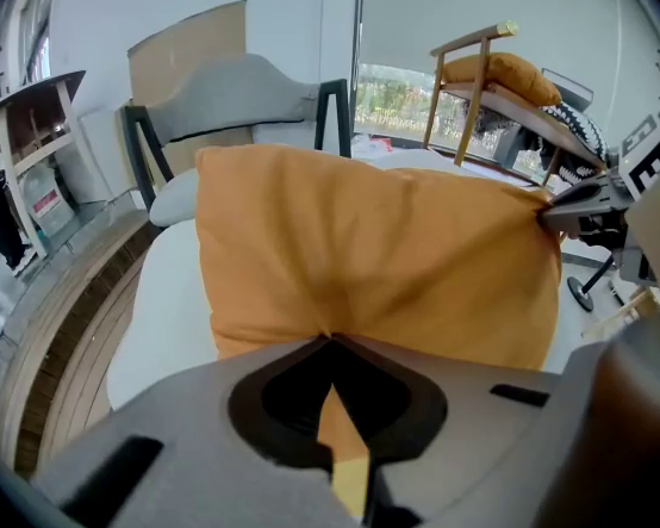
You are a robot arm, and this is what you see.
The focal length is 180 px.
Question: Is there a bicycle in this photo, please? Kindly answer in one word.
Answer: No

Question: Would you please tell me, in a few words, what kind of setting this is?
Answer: An indoor room with chairs

Question: Has the grey chair at (234, 100) got more than 78 centimetres of space between it and the camera? Format: JSON
Answer: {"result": false}

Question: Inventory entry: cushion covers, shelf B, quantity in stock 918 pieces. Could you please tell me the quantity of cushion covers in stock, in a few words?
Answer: 918 pieces

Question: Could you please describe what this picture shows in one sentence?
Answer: A gripper's jaws hold the edge of an orange cushion above a pale seat, with another gripper holding its right side and chairs in the background.

